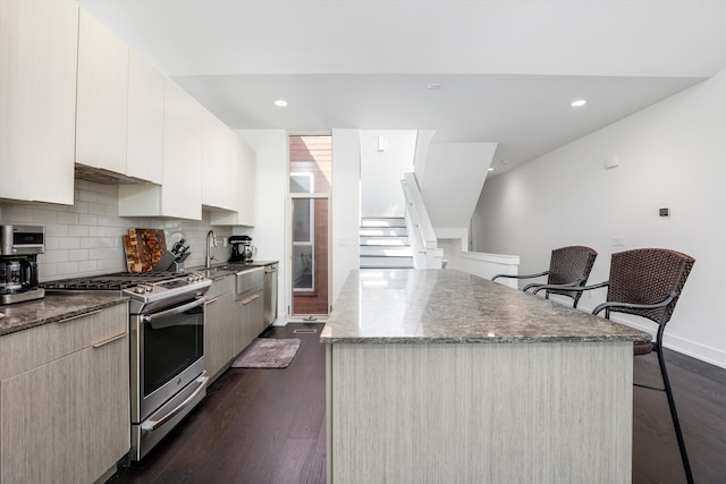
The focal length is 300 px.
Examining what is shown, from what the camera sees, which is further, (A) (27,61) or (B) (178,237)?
(B) (178,237)

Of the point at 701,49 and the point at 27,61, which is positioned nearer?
the point at 27,61

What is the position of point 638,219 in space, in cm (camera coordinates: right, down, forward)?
(333, -27, 364)

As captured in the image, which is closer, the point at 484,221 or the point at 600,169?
the point at 600,169

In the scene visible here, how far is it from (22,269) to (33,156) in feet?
1.68

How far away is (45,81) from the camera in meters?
1.38

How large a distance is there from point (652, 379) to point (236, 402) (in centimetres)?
330

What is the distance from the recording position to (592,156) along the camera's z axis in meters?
4.32

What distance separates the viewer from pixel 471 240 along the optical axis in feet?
27.7

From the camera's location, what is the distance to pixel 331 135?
4.14 m

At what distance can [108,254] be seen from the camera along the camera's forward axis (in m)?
2.15

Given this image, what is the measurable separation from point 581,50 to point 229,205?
3.61m

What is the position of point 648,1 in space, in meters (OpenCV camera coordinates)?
(2.09, -1.76, 2.20)

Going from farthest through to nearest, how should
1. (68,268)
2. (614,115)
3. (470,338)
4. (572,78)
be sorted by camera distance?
(614,115)
(572,78)
(68,268)
(470,338)

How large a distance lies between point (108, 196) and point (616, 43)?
4.13 meters

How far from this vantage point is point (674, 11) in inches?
88.4

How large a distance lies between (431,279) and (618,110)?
11.3 feet

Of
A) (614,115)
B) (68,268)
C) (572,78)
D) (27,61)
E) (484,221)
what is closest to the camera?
(27,61)

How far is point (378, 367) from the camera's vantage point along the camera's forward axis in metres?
0.86

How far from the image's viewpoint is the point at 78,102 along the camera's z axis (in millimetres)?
1543

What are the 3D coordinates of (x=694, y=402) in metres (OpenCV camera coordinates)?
(2.33, 1.13, 2.11)

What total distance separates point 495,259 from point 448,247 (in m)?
2.77

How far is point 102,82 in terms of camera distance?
1.68m
